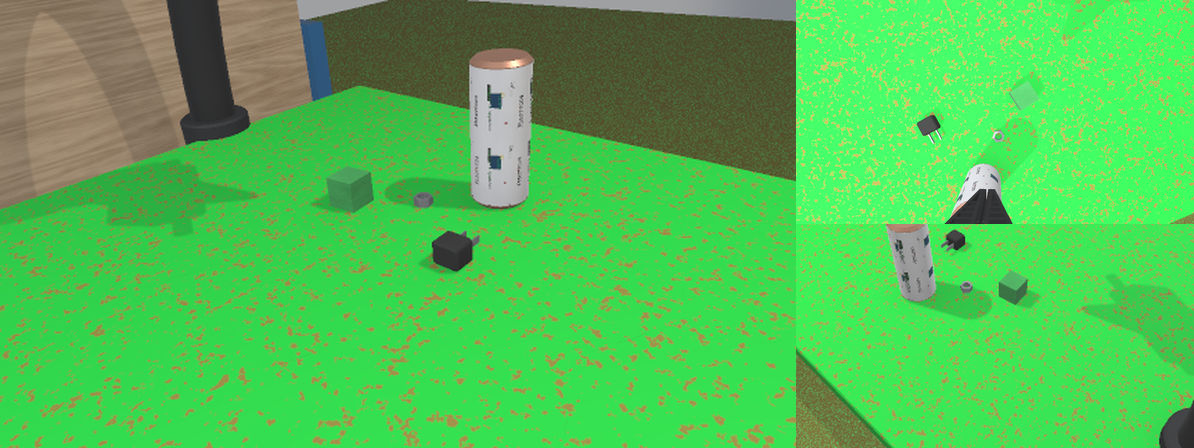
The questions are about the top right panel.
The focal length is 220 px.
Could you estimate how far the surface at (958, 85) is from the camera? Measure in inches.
13.4 inches
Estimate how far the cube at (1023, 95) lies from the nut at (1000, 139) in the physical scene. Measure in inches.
3.0 inches
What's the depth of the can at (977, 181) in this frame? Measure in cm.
26.7 centimetres
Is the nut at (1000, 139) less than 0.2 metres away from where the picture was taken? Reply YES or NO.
NO
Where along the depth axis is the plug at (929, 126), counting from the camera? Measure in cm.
32.2 centimetres
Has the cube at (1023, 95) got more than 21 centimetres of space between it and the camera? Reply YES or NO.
YES
